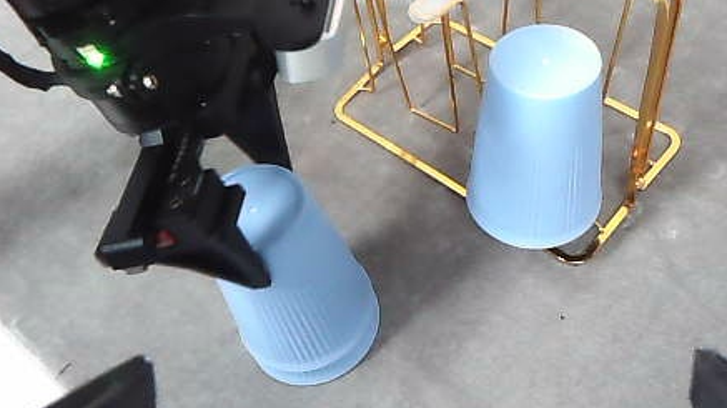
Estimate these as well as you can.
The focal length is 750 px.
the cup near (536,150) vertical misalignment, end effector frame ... 4.2 centimetres down
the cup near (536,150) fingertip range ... 26.5 centimetres
